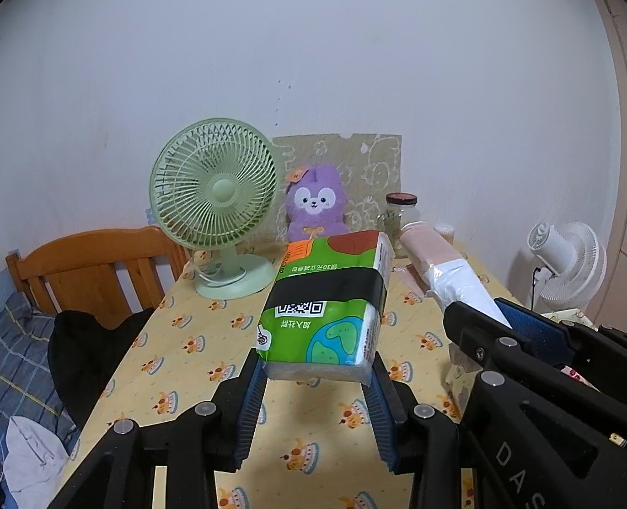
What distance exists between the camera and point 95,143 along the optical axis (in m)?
0.593

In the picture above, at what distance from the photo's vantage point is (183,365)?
0.358 meters

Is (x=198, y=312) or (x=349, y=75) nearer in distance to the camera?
(x=198, y=312)

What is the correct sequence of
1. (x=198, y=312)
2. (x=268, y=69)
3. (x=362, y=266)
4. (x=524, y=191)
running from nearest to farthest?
(x=362, y=266)
(x=198, y=312)
(x=268, y=69)
(x=524, y=191)

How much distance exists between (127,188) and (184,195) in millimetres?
434

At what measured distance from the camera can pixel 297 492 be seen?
0.631 ft

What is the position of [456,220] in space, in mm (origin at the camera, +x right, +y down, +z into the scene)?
(411, -106, 739)

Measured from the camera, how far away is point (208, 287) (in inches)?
21.20

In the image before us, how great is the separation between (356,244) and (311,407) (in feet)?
0.791

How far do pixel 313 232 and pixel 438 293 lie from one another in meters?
0.494

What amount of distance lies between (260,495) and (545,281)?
0.897 metres

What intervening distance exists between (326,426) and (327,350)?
22.5 centimetres

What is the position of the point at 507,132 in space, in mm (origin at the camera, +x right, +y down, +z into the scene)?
(567, -378, 629)

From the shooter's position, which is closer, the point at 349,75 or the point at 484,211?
the point at 349,75

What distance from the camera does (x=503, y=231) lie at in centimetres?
75.4

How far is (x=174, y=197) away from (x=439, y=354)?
0.453 meters

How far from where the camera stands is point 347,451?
0.233 m

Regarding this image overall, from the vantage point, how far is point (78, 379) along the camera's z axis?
508 millimetres

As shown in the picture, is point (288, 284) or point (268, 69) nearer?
point (288, 284)

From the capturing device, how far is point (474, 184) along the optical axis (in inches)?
27.46

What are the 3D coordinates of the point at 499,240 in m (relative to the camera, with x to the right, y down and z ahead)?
(0.597, -0.060, 0.765)

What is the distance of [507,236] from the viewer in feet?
2.493

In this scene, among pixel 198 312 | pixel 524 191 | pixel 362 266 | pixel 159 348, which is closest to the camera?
pixel 362 266
